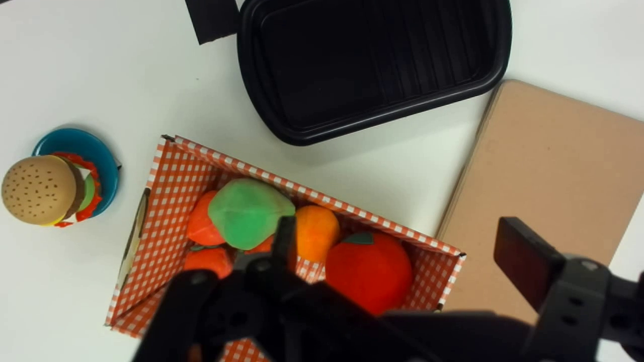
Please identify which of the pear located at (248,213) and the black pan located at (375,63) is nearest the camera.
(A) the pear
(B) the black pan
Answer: A
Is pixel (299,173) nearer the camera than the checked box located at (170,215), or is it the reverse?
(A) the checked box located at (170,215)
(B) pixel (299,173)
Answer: A
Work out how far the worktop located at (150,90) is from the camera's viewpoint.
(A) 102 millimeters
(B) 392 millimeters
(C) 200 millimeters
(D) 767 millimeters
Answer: B
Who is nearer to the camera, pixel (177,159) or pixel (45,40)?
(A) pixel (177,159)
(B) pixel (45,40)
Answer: A
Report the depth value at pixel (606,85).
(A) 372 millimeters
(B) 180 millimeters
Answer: A
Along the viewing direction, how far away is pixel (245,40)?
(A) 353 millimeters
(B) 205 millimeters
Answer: A
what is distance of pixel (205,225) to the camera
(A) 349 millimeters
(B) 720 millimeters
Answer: A
